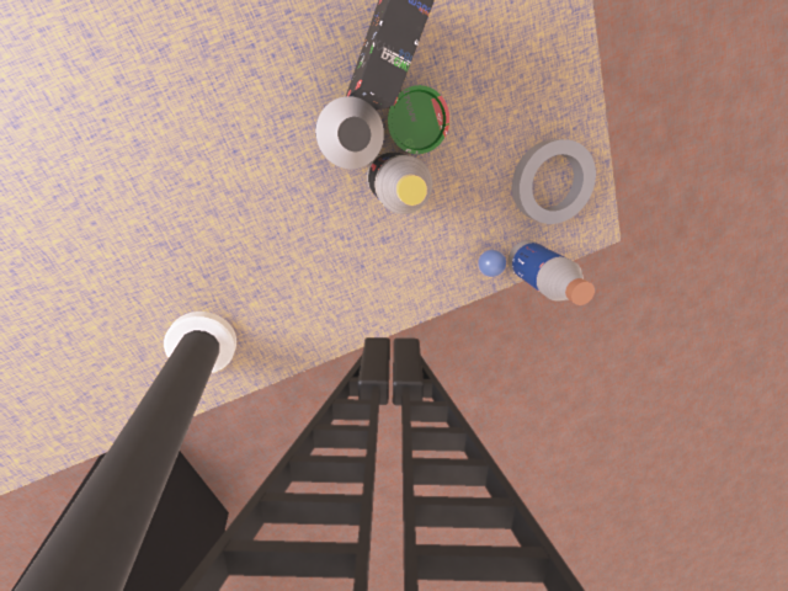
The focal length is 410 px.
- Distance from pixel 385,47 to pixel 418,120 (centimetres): 18.8
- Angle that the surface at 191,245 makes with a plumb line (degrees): 90
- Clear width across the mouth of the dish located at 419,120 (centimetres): 7.0
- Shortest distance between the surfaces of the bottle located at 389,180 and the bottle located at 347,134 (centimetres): 1.5
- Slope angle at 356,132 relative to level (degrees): 0
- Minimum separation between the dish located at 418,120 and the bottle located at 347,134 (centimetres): 2.1
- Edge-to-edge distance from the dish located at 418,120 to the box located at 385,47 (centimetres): 1.9
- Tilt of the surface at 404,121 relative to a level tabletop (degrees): 0
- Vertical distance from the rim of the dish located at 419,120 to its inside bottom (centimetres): 0.9
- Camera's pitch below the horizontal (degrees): 66
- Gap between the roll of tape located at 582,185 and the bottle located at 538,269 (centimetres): 3.1
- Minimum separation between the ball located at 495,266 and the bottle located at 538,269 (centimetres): 1.4
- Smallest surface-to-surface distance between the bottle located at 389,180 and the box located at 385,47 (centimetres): 5.0
